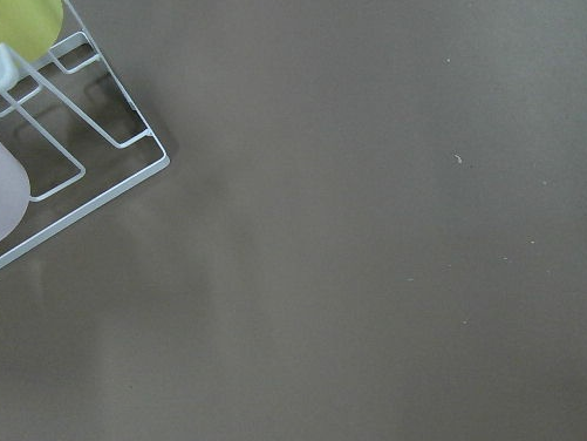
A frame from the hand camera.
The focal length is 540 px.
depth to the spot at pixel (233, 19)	45.7 cm
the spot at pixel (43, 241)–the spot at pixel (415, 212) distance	27.9 cm
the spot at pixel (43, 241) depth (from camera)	40.6 cm
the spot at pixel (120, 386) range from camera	38.1 cm
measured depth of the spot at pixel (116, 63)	44.5 cm
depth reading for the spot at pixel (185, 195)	41.7 cm
